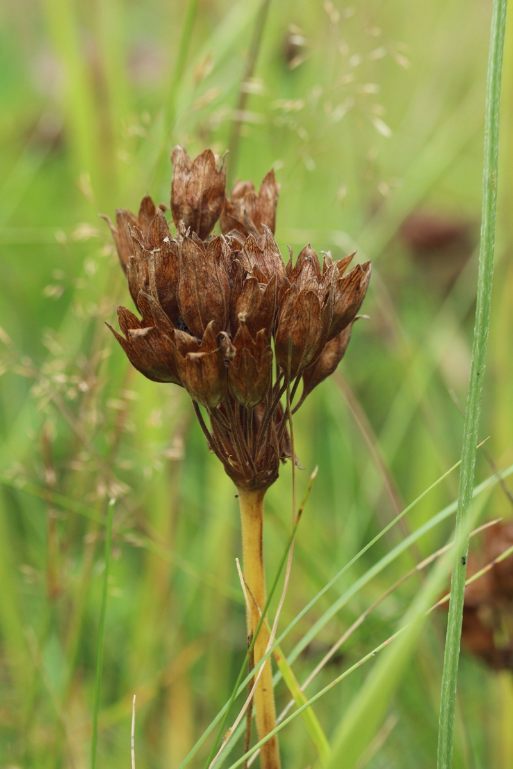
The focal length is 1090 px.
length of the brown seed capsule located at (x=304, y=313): 13 mm
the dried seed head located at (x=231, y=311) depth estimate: 117 mm
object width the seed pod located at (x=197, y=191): 6 mm
